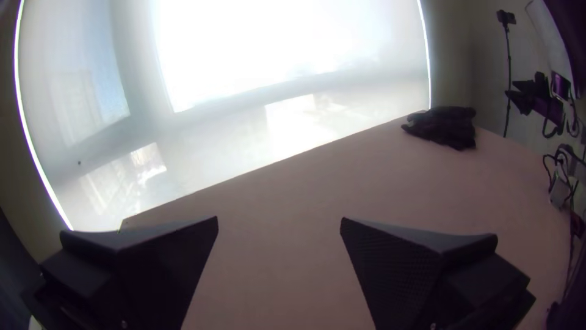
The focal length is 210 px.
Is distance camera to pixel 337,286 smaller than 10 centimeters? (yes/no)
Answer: No.
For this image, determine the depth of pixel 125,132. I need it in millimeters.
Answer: ~505 millimeters.
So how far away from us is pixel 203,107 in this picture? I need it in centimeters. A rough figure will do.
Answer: ~58 centimeters.
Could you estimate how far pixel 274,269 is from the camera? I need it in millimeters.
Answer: ~286 millimeters.
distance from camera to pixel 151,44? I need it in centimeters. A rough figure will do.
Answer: ~44 centimeters.
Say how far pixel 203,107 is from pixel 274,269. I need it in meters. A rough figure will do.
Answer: ~0.49 meters.
